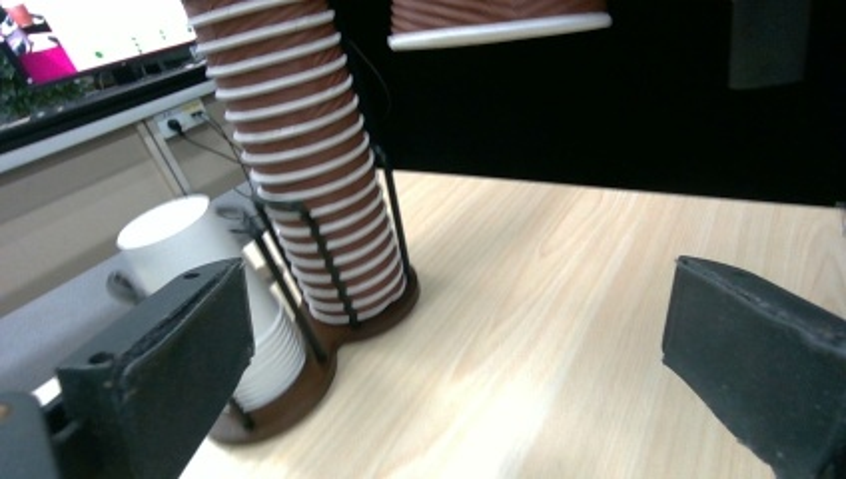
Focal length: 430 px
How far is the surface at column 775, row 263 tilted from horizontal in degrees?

0

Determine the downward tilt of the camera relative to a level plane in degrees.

31

